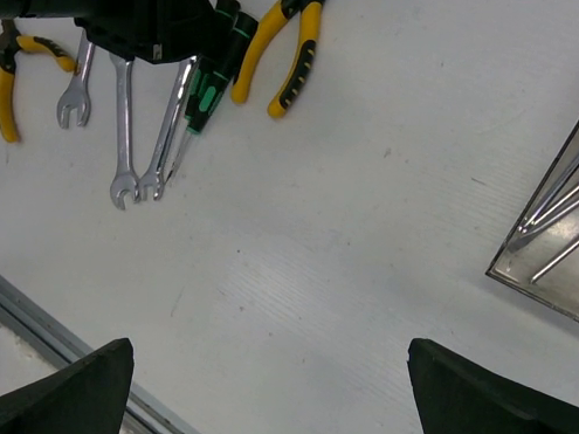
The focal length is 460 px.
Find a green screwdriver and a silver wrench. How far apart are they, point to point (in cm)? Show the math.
Green screwdriver: at (213, 87), depth ≈ 36.3 cm
Silver wrench: at (124, 181), depth ≈ 41.1 cm
Difference in the image plane ≈ 10.8 cm
Depth difference = 41.1 - 36.3 = 4.8 cm
Straight-line distance = √(difference in the image plane² + depth difference²) = √(10.8² + 4.8²) = 11.8 cm
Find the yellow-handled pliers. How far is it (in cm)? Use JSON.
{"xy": [9, 41], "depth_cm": 45.8}
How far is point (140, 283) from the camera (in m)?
0.409
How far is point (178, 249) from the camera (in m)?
0.391
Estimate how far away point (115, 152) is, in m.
0.419
